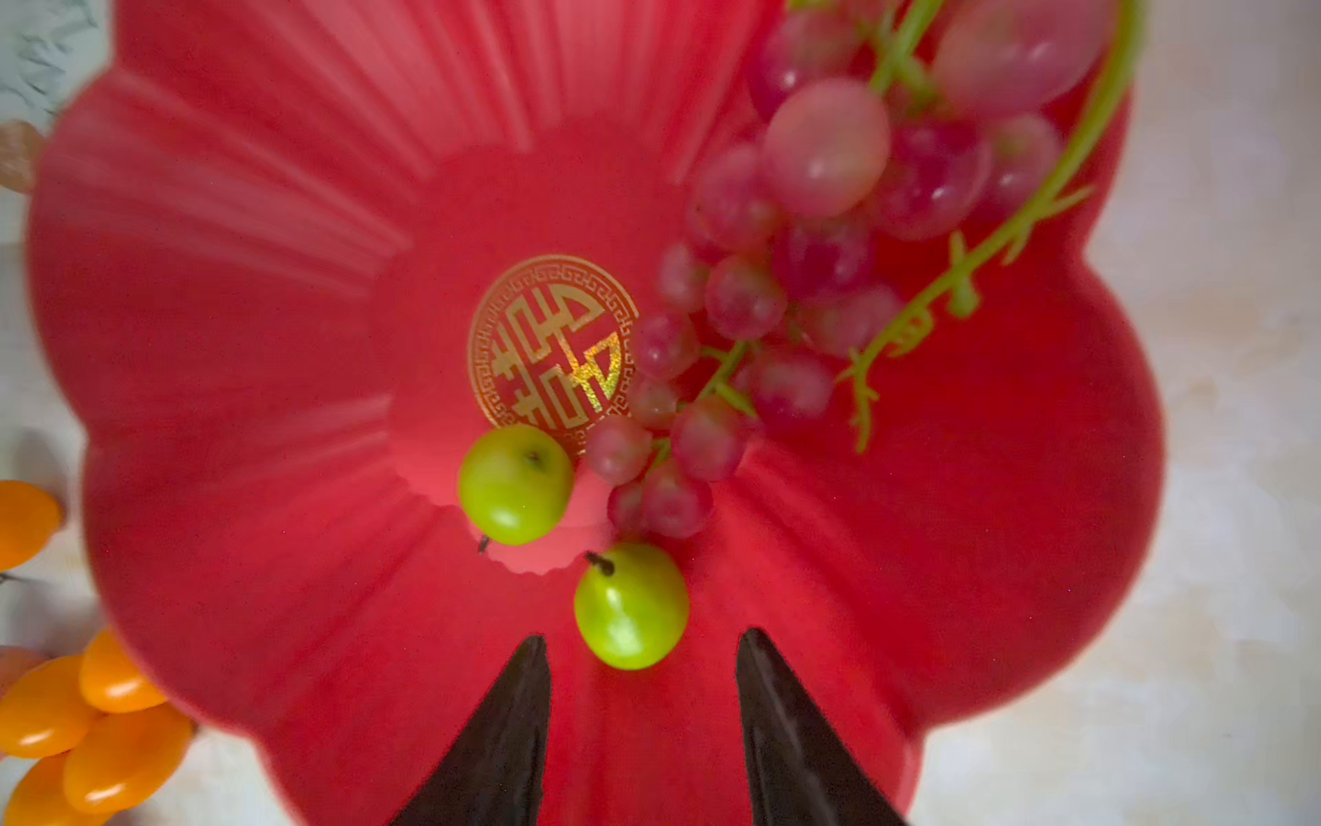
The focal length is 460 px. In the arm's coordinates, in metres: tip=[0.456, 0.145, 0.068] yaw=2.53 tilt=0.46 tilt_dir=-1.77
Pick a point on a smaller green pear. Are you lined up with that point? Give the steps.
Smaller green pear: pixel (630, 600)
Going straight down, the gripper lands at: (655, 601)
Offset right in the picture: about -0.006 m
Offset up in the picture: about 0.000 m
Picture right, in the arm's axes = (cos(yaw), sin(yaw)) = (cos(2.53), sin(2.53)) = (-0.819, 0.574)
Picture up, in the arm's axes = (-sin(yaw), cos(yaw)) = (-0.574, -0.819)
Move = offset right * picture right + offset up * picture up = -0.006 * (-0.819, 0.574) + 0.000 * (-0.574, -0.819) = (0.005, -0.003) m
Goal = tip + move = (0.456, 0.145) + (0.005, -0.003) = (0.461, 0.142) m
Length of the move = sqrt(0.005^2 + (-0.003)^2) = 0.006 m
Lined up (within 0.02 m)? 0.006 < 0.02, so yes
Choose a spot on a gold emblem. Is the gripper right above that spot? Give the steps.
Gold emblem: pixel (557, 314)
Going straight down, the gripper lands at: (655, 601)
Offset right in the picture: about -0.036 m
Offset up in the picture: about 0.071 m
Picture right, in the arm's axes = (cos(yaw), sin(yaw)) = (cos(2.53), sin(2.53)) = (-0.819, 0.574)
Picture up, in the arm's axes = (-sin(yaw), cos(yaw)) = (-0.574, -0.819)
Move = offset right * picture right + offset up * picture up = -0.036 * (-0.819, 0.574) + 0.071 * (-0.574, -0.819) = (-0.011, -0.079) m
Goal = tip + move = (0.456, 0.145) + (-0.011, -0.079) = (0.445, 0.066) m
Length of the move = sqrt((-0.011)^2 + (-0.079)^2) = 0.080 m
Lined up (within 0.02 m)? 0.080 >= 0.02, so no
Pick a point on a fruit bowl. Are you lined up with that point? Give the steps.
Fruit bowl: pixel (332, 179)
Going straight down, the gripper lands at: (655, 601)
Offset right in the picture: about -0.102 m
Offset up in the picture: about 0.108 m
Picture right, in the arm's axes = (cos(yaw), sin(yaw)) = (cos(2.53), sin(2.53)) = (-0.819, 0.574)
Picture up, in the arm's axes = (-sin(yaw), cos(yaw)) = (-0.574, -0.819)
Move = offset right * picture right + offset up * picture up = -0.102 * (-0.819, 0.574) + 0.108 * (-0.574, -0.819) = (0.022, -0.147) m
Goal = tip + move = (0.456, 0.145) + (0.022, -0.147) = (0.478, -0.002) m
Length of the move = sqrt(0.022^2 + (-0.147)^2) = 0.149 m
Lined up (within 0.02 m)? 0.149 >= 0.02, so no
